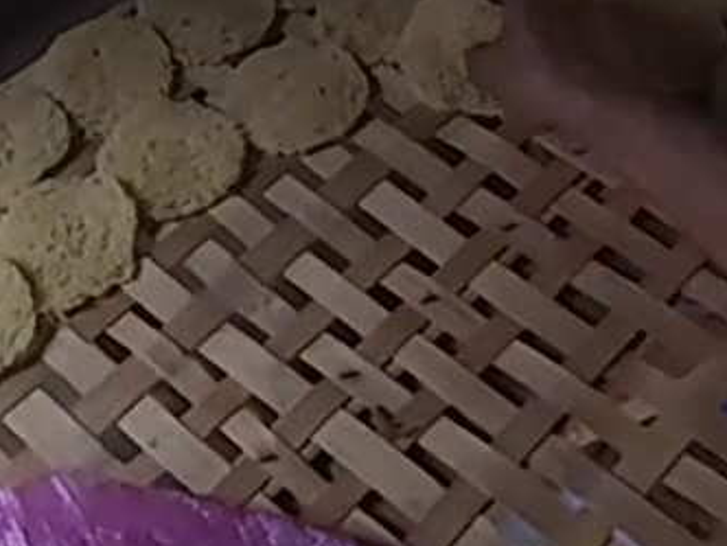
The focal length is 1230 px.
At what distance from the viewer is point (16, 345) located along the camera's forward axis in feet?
2.07

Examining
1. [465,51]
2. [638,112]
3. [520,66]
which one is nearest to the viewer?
[638,112]

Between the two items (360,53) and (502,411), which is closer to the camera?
(502,411)

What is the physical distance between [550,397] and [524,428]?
0.064 feet

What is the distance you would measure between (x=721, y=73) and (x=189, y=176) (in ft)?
0.99

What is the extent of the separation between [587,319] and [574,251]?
0.04 metres

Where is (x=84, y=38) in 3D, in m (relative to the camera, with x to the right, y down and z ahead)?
(-0.161, -0.137, 0.728)

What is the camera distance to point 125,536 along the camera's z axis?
21.72 inches

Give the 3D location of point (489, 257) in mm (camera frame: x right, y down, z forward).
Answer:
(65, -8, 635)

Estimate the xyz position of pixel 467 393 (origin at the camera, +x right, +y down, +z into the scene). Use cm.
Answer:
(5.0, 5.7, 59.7)

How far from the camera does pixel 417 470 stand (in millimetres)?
578

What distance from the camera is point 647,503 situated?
55.2 cm

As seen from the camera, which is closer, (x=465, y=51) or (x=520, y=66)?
(x=520, y=66)

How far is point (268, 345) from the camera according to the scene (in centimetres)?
62.4

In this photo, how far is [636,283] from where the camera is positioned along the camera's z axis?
2.007 ft

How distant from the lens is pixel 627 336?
0.60 meters

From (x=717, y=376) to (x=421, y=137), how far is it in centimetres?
21.0

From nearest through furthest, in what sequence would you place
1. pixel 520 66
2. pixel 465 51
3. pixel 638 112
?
pixel 638 112 < pixel 520 66 < pixel 465 51

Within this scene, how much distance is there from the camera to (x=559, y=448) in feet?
1.88

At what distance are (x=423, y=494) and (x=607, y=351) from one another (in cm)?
11.3

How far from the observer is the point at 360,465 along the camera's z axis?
58.3cm

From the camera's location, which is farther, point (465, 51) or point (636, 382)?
point (465, 51)

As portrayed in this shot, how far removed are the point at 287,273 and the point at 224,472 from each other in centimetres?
11.0
